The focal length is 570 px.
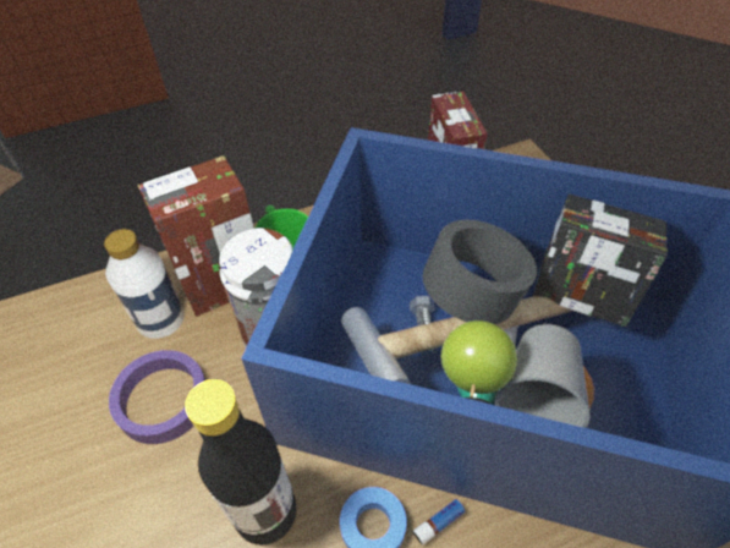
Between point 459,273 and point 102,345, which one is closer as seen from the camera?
point 459,273

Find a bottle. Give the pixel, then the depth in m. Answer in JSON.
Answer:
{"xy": [241, 465], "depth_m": 0.396}

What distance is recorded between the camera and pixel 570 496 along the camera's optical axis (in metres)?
0.472

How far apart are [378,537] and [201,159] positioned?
5.742 ft

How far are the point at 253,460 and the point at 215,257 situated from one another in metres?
0.278

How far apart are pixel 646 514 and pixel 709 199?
0.302m

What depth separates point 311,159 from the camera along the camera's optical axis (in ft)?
6.639

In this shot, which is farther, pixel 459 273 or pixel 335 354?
pixel 335 354

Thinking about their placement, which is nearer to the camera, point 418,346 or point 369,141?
point 418,346

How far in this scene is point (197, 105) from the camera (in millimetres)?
2233

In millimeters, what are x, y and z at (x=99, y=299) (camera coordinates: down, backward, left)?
(31, -693, 324)

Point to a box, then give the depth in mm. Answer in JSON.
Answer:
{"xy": [600, 259], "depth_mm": 546}

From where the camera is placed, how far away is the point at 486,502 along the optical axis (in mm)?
537

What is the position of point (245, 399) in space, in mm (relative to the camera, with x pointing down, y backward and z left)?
(134, -608, 128)

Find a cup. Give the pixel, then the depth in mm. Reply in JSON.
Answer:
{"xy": [552, 365], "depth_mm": 464}

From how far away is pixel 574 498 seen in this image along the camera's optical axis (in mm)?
473

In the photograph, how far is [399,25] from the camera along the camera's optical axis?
2599 millimetres

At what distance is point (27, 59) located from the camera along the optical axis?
1950 mm

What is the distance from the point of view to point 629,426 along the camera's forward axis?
1.909 feet

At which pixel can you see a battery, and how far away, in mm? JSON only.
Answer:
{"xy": [439, 521], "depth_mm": 516}

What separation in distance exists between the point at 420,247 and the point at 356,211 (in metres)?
0.102
